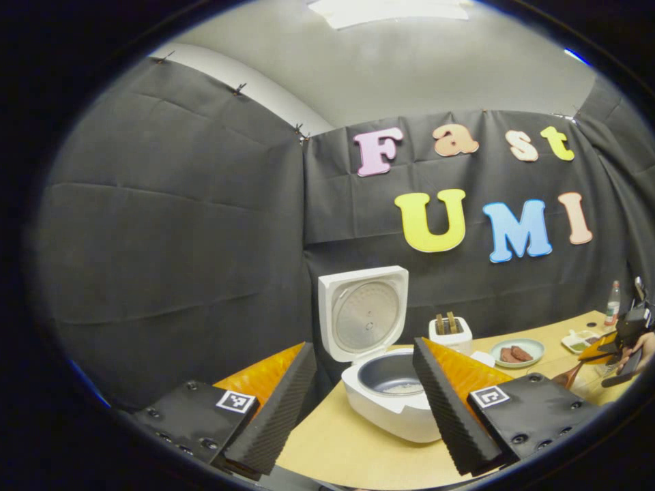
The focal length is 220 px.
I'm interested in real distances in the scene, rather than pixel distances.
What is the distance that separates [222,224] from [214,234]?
0.211 ft

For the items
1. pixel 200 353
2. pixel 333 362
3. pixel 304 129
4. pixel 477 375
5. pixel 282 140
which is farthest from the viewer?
pixel 304 129

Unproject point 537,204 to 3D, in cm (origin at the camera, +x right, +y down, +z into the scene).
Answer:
(100.4, -24.2, 66.8)

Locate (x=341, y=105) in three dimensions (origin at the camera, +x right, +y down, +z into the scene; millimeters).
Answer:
(105, -2104, 2320)

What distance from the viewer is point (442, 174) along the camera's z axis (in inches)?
36.50

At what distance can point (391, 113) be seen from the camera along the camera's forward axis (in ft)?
7.581

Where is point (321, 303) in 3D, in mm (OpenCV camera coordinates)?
(-17, 148, 478)

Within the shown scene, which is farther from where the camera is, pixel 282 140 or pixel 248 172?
pixel 282 140

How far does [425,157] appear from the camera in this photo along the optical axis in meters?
0.978

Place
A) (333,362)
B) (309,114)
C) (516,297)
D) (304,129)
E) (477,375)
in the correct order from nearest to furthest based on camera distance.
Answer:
(477,375), (516,297), (333,362), (304,129), (309,114)

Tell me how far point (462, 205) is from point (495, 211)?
0.171 metres

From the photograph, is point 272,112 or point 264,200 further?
point 272,112

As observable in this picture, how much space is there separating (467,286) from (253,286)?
3.153ft

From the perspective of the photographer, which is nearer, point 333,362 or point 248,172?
point 248,172

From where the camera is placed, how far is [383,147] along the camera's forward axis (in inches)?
43.45

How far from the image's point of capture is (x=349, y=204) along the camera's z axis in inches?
45.25

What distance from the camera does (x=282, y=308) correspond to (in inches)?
40.01

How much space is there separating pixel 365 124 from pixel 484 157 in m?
0.778

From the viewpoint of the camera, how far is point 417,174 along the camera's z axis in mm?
990

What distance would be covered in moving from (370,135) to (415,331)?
1.278m

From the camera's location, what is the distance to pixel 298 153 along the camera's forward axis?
1376 mm

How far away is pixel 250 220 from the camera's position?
94.1 cm

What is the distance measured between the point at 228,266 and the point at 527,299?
1.330 meters
